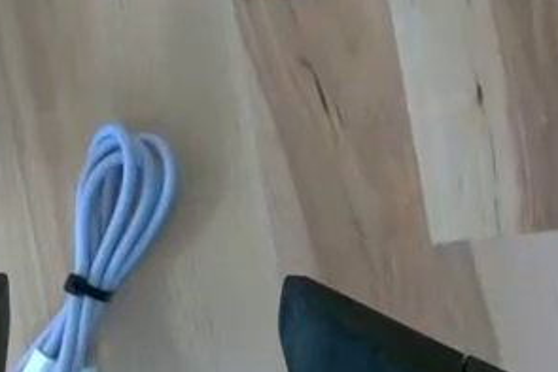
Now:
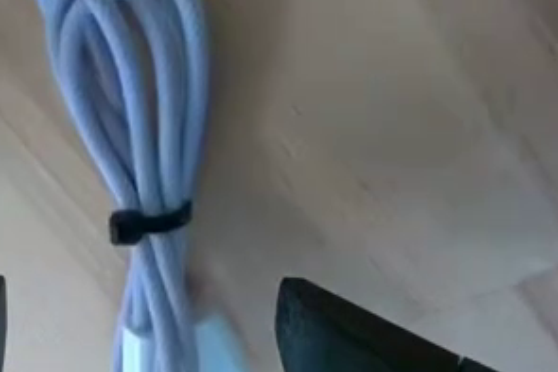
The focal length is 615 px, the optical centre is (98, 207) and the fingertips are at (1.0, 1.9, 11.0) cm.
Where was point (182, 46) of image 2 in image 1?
[155, 204]
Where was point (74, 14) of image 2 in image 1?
[110, 160]
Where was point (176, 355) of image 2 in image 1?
out of view
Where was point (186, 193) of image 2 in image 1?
[115, 283]
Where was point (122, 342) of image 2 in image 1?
[29, 358]
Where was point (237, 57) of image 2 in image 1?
[176, 226]
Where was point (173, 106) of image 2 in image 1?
[134, 233]
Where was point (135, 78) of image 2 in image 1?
[124, 210]
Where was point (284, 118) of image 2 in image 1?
[185, 265]
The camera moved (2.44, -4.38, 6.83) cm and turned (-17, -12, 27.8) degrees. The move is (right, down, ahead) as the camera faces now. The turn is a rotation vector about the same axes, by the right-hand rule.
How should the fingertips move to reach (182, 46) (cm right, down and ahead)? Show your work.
Match in image 1: (155, 204)
Lens distortion: small
Corrected for the turn = (155, 204) rotated by (17, 12, -27.8) degrees = (236, -44)
Disparity in y = -44 - 46 = -90 px
Pixels from centre = -44 - 207 = -251 px
Depth = (focal length * move down - pixels from centre * move ahead) / disparity = (615 * (-4.38) - (-251) * 6.83) / (-90) = (-2693.7 - (-1714.33)) / (-90) = -979.37 / (-90) = 10.9 cm
Right of the camera = (x - centre x) * depth / focal length = (182 - 98) * 10.9 / 615 = 1.5 cm
Down from the camera = (y - centre y) * depth / focal length = (46 - 207) * 10.9 / 615 = -2.9 cm
Offset = (right, down, depth) - fingertips = (1.5, -2.9, 10.9) - (1.0, 1.9, 11.0) = (0.5, -4.8, -0.1) cm
Between the fingers? no
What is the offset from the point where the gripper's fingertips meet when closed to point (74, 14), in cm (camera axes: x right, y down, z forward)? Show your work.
Match in image 1: (110, 160)
Lens distortion: small
Corrected for the turn = (110, 160) rotated by (17, 12, -27.8) degrees = (170, -63)
Disparity in x = 170 - 74 = 96 px
Pixels from centre = 170 - 98 = 72 px
Depth = (focal length * move right - pixels from centre * move ahead) / disparity = (615 * 2.44 - 72 * 6.83) / 96 = (1500.6 - 491.76) / 96 = 1008.84 / 96 = 10.5 cm
Right of the camera = (x - centre x) * depth / focal length = (74 - 98) * 10.5 / 615 = -0.4 cm
Down from the camera = (y - centre y) * depth / focal length = (14 - 207) * 10.5 / 615 = -3.3 cm
Offset = (right, down, depth) - fingertips = (-0.4, -3.3, 10.5) - (1.0, 1.9, 11.0) = (-1.4, -5.2, -0.5) cm
Between the fingers? no
